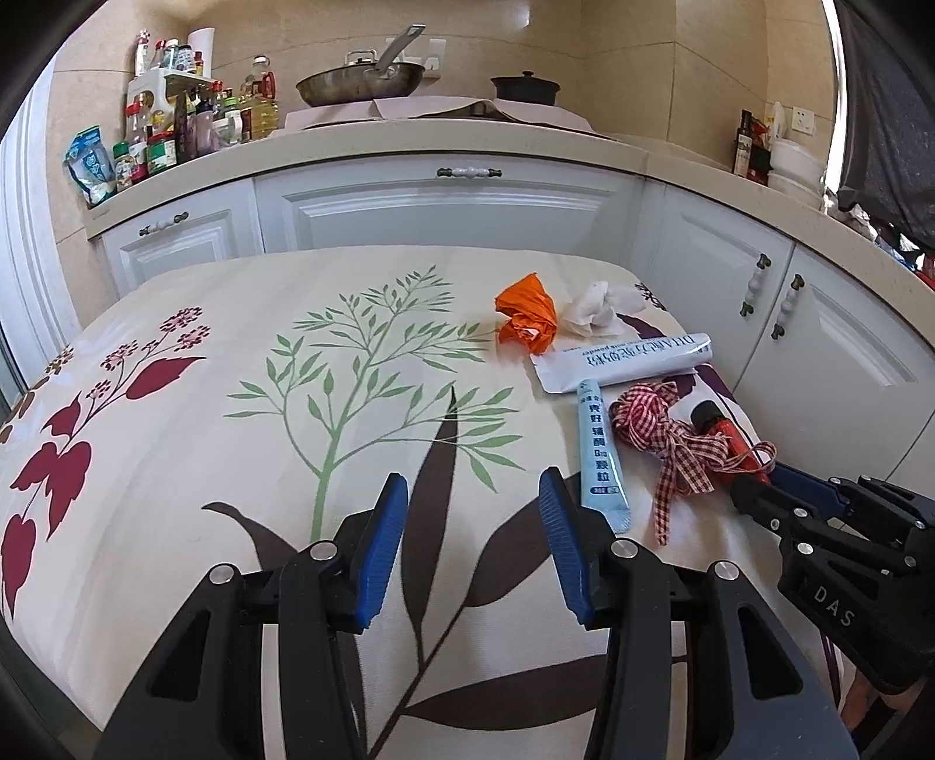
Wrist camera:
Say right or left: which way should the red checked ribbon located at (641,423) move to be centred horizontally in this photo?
left
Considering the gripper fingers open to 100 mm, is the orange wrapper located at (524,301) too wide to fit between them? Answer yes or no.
No
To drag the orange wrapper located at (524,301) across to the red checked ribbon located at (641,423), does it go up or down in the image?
down
